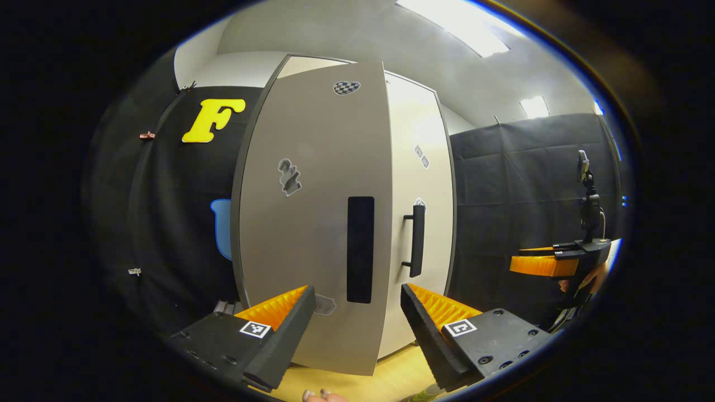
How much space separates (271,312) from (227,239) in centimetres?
70.4

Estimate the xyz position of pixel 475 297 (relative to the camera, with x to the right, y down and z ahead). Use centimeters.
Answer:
(82.1, 73.1, 86.1)

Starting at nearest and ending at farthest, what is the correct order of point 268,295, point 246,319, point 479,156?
point 246,319 < point 268,295 < point 479,156

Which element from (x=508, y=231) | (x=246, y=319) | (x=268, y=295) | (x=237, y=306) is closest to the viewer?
(x=246, y=319)

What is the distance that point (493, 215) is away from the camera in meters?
0.895

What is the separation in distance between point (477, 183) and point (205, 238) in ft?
5.157

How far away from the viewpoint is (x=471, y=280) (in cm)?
93.9

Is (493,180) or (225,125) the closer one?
(225,125)

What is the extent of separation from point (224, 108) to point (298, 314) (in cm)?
97.3

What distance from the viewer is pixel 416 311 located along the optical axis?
9.5 cm

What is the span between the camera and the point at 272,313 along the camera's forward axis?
8.8 cm

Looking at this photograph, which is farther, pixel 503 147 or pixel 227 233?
pixel 503 147

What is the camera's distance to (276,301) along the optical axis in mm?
104

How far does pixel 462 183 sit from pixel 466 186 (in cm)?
4.4

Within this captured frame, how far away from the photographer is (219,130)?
22.25 inches

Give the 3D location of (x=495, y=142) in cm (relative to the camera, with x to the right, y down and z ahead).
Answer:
(94.4, -47.4, 87.3)

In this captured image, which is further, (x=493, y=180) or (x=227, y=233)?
(x=493, y=180)

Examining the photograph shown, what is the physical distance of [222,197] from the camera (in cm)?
58.8

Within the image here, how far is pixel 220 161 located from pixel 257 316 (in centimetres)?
77.2

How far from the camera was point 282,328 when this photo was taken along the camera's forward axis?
72 millimetres

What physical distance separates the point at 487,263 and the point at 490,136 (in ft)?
3.205

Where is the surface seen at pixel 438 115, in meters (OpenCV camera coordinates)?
(0.273, -0.333, 0.482)

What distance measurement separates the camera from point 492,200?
90.8cm
